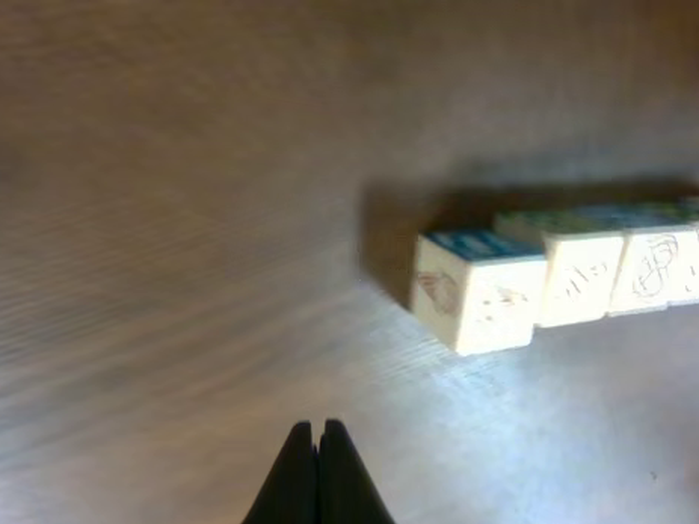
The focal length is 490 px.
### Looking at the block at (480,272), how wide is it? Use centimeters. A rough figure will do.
Measured across, the block at (480,272) comes to 4 centimeters.

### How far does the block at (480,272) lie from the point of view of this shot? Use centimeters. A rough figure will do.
The estimated depth of the block at (480,272) from the camera is 15 centimeters.

